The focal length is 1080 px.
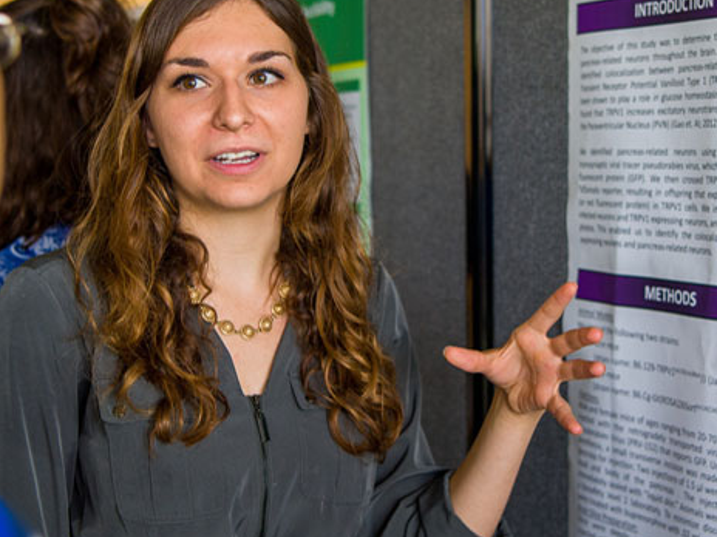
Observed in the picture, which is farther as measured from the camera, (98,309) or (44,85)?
(44,85)

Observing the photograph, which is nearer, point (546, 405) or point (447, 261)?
point (546, 405)

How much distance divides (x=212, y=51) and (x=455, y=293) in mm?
534

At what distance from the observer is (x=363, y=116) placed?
1.79 m

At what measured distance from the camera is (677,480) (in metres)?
1.16

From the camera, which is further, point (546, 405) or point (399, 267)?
point (399, 267)

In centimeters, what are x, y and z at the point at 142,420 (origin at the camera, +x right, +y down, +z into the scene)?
(-23, 16, 115)

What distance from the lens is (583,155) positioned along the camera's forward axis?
1.27 m

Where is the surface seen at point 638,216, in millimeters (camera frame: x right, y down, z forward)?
(306, -57, 1193)

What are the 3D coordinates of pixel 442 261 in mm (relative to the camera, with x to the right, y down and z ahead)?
(123, -10, 1585)

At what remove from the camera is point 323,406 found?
1.23 metres

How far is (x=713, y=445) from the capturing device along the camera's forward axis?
3.66 ft

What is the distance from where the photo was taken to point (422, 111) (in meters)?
1.63

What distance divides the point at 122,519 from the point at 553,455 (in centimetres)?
54

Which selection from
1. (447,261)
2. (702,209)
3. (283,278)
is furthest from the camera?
(447,261)

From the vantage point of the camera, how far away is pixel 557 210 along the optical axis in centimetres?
133

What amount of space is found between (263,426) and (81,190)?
1.61 ft

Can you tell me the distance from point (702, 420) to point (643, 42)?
40 centimetres

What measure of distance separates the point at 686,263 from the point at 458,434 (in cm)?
57

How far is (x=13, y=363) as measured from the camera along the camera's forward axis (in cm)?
112

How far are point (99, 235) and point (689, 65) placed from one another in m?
0.67

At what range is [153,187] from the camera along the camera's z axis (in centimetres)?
128

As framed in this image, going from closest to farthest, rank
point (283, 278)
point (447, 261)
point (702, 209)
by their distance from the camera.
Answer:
point (702, 209) → point (283, 278) → point (447, 261)
